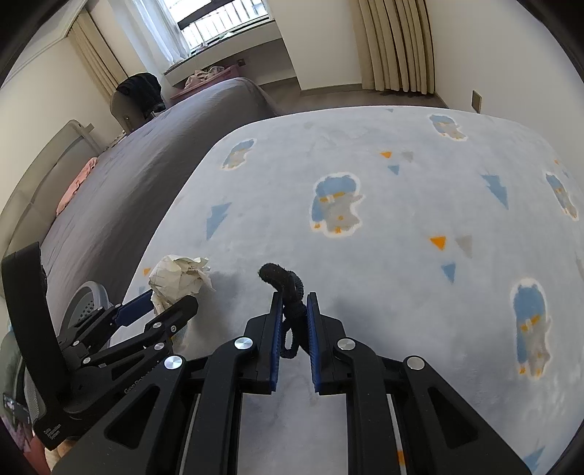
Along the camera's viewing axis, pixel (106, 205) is 17.0 inches out.
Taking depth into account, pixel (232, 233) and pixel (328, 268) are 4.7 inches apart.
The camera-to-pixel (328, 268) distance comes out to 7.4 inches.
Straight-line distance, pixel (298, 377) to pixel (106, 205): 24.1 inches.
